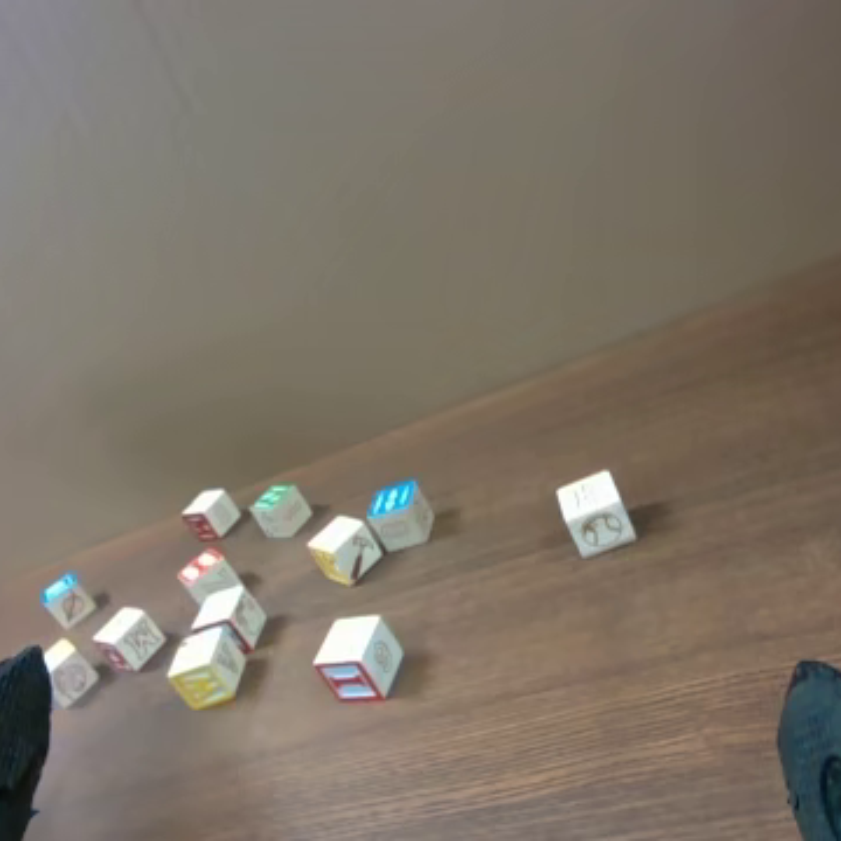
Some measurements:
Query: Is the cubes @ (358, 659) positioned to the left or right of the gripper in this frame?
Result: It's left for the cubes @ (358, 659).
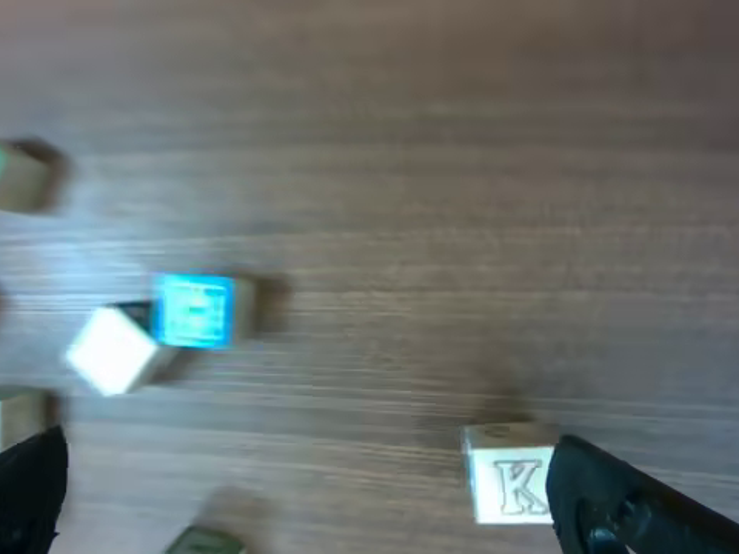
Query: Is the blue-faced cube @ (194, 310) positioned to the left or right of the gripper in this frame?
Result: It's left for the blue-faced cube @ (194, 310).
